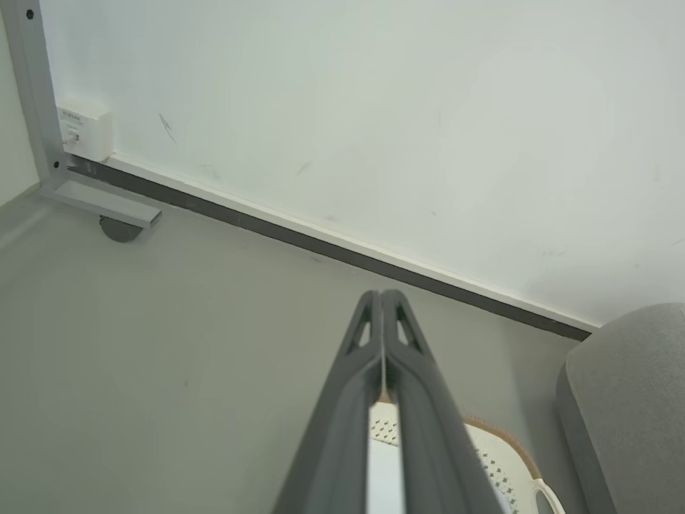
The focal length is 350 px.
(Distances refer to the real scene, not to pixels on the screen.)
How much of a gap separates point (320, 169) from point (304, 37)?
0.222 metres

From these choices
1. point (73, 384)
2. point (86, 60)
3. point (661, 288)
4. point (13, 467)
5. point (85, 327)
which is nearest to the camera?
point (13, 467)

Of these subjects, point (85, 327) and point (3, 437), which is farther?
point (85, 327)

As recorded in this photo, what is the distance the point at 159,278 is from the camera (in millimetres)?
647

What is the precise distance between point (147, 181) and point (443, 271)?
2.205 feet

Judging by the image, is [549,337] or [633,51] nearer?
[633,51]

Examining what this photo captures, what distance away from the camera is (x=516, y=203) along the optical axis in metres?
0.678

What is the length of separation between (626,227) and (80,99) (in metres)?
1.103

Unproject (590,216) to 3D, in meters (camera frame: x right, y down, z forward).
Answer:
(0.508, -0.084, 0.667)

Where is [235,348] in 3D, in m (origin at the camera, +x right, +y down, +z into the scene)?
(-0.175, 0.151, 0.587)

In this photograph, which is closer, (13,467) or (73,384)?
(13,467)

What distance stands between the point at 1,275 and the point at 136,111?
35.7cm

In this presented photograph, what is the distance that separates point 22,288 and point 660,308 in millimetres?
1022

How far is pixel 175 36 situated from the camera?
1.959 ft

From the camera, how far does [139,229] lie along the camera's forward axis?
0.682m

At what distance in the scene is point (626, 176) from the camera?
0.609 metres

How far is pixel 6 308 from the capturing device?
527 mm

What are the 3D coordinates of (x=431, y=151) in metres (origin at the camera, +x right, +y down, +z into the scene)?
(0.167, -0.197, 0.645)

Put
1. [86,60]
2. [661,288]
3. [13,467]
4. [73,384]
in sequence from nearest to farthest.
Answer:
[13,467] → [73,384] → [86,60] → [661,288]

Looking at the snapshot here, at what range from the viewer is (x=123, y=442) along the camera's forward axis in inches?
17.46

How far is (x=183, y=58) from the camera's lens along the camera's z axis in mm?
618

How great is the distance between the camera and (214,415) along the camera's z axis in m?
0.496

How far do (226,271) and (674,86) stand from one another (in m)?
0.848
